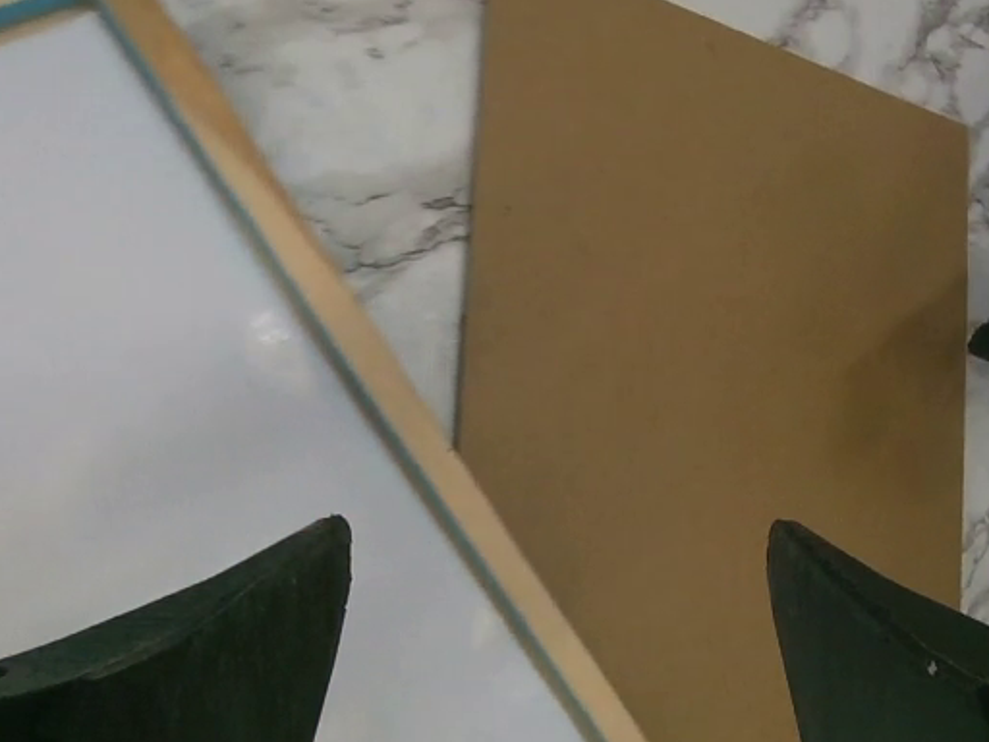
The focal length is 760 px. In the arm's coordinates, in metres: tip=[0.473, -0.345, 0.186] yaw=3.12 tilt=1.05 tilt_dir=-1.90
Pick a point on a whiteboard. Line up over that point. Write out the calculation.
Whiteboard: at (163, 424)
Going straight down, the gripper lands at: (379, 526)
Gap right in the picture ≈ -0.073 m
Gap up in the picture ≈ 0.034 m
Picture right, in the arm's axes = (cos(yaw), sin(yaw)) = (cos(3.12), sin(3.12)) = (-1.000, 0.022)
Picture up, in the arm's axes = (-sin(yaw), cos(yaw)) = (-0.022, -1.000)
Move = gap right · picture right + gap up · picture up = -0.073 · (-1.000, 0.022) + 0.034 · (-0.022, -1.000) = (0.072, -0.036) m
Goal = tip + move = (0.473, -0.345) + (0.072, -0.036) = (0.545, -0.381) m
Length of the move = √(0.072² + (-0.036)²) = 0.080 m
Already lined up (within 0.02 m)? 0.080 ≥ 0.02, so no
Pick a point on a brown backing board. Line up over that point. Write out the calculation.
Brown backing board: at (715, 312)
Going straight down, the gripper lands at: (379, 526)
Gap right in the picture ≈ 0.152 m
Gap up in the picture ≈ 0.100 m
Picture right, in the arm's axes = (cos(yaw), sin(yaw)) = (cos(3.12), sin(3.12)) = (-1.000, 0.022)
Picture up, in the arm's axes = (-sin(yaw), cos(yaw)) = (-0.022, -1.000)
Move = gap right · picture right + gap up · picture up = 0.152 · (-1.000, 0.022) + 0.100 · (-0.022, -1.000) = (-0.154, -0.097) m
Goal = tip + move = (0.473, -0.345) + (-0.154, -0.097) = (0.319, -0.442) m
Length of the move = √((-0.154)² + (-0.097)²) = 0.182 m
Already lined up (within 0.02 m)? 0.182 ≥ 0.02, so no
